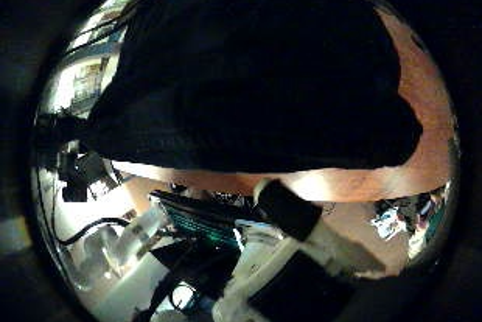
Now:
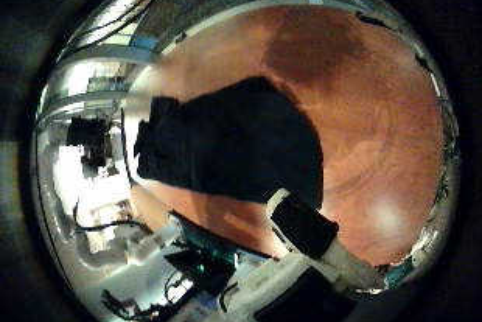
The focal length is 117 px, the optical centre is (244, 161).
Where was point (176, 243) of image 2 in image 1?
[165, 233]
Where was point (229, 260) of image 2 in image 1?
[232, 243]
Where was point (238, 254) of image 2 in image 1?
[240, 230]
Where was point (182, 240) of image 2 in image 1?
[172, 227]
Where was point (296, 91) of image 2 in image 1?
out of view
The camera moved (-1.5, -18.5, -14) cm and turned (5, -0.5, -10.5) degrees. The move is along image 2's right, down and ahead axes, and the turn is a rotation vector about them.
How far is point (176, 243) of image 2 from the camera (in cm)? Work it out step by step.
Match in image 1: (165, 233)
Lens distortion: too large to triangulate
Depth by eye ≈ 53.9 cm
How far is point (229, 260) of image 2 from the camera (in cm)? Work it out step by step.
Match in image 1: (232, 243)
Lens distortion: too large to triangulate
Depth by eye ≈ 43.2 cm
